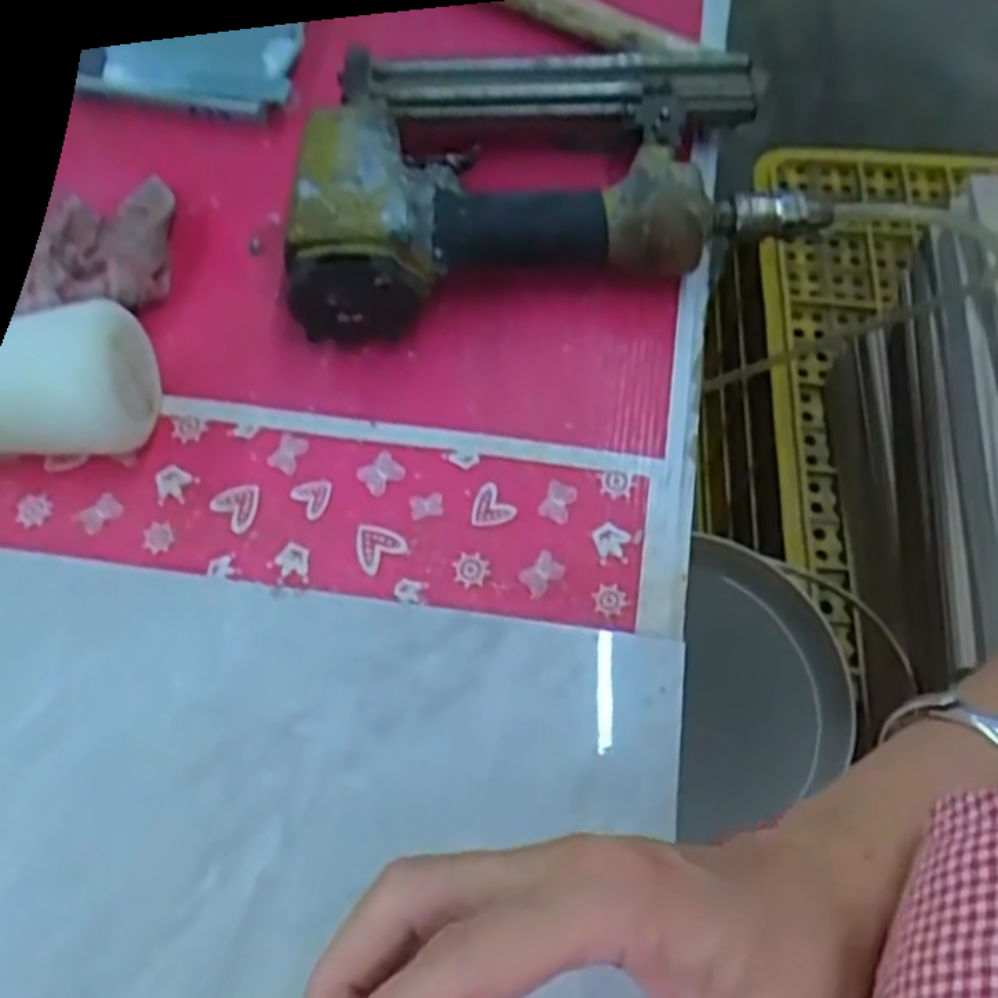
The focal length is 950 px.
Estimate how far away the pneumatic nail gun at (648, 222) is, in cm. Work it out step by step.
Opposite edges: (286, 218), (833, 215)
True span ≈ 27.2 cm
Apparent span = √((833 − 286)² + (218 − 215)²) = 547 px
Distance = focal length × true span / apparent span = 950 × 27.2 / 547 = 47.2 cm
